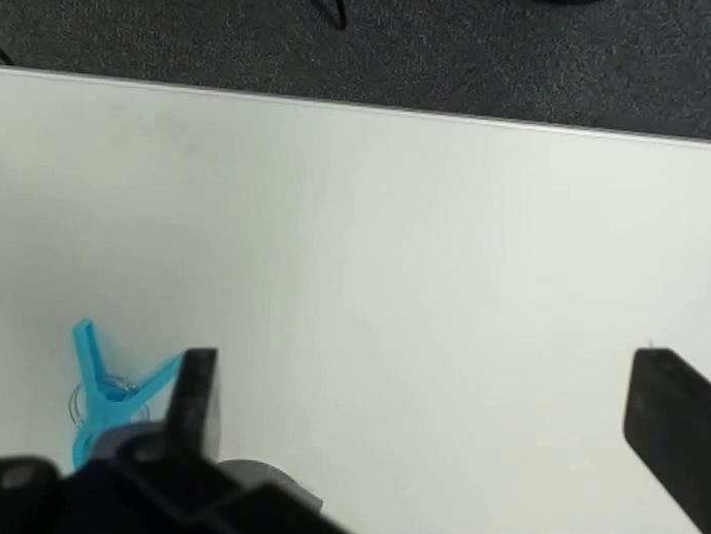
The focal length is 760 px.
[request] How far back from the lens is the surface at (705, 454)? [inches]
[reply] about 5.4 inches
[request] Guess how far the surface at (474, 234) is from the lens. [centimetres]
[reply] about 50.0 centimetres
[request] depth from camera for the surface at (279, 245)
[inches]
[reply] about 19.7 inches
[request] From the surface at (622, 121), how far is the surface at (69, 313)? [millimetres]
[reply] about 1032 millimetres
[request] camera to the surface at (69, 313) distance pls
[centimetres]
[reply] about 51.5 centimetres
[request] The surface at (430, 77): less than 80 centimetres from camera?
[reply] no
